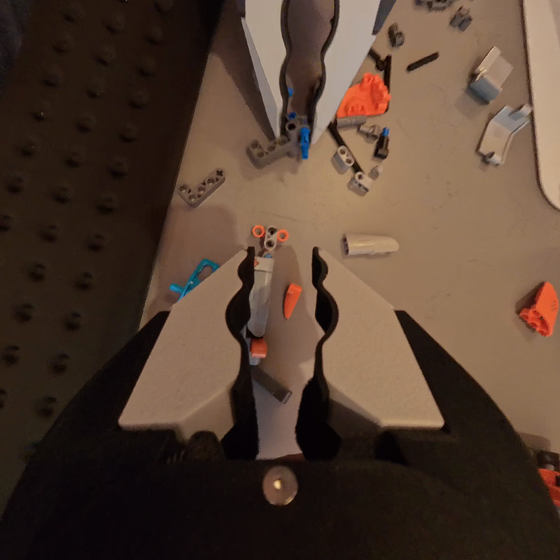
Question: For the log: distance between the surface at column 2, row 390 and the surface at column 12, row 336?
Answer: roughly 2.6 cm

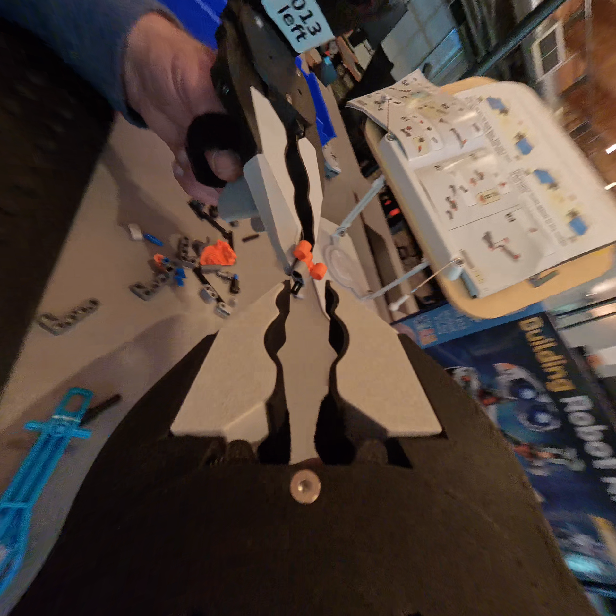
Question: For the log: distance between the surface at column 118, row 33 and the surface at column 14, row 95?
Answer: roughly 9.7 cm

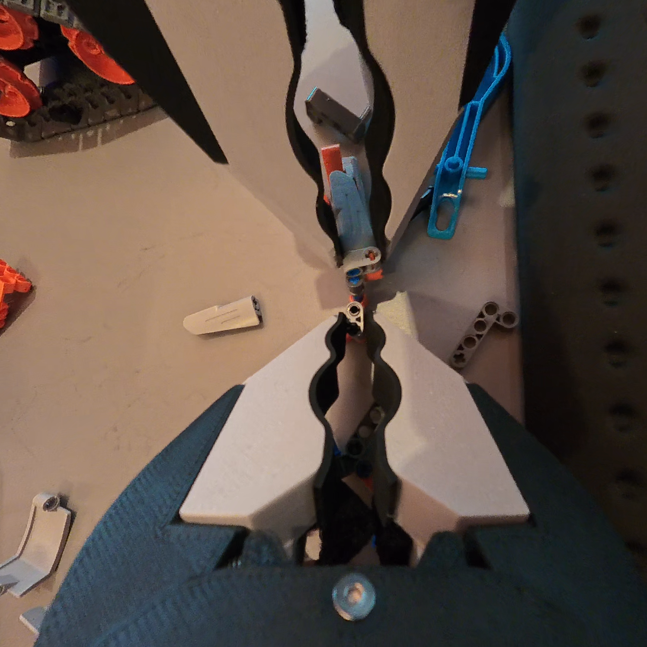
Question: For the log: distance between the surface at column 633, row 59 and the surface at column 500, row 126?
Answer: roughly 4.9 cm

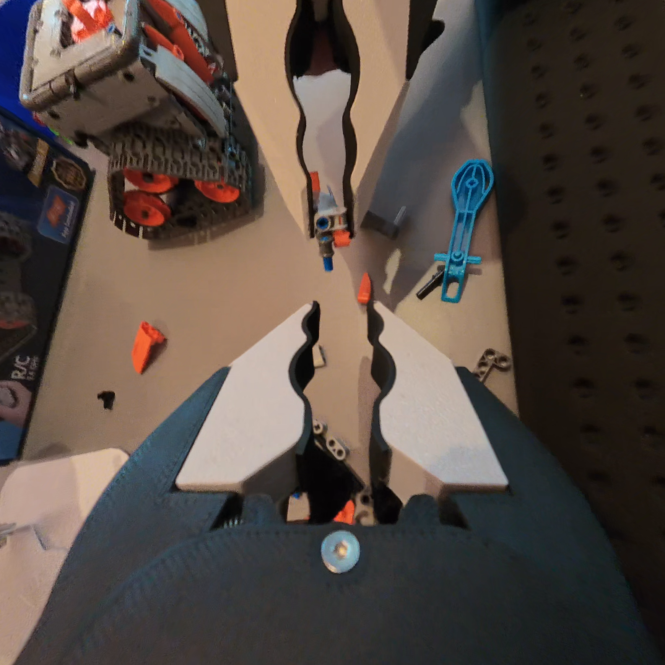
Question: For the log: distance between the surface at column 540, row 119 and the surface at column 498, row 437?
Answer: roughly 20.8 cm

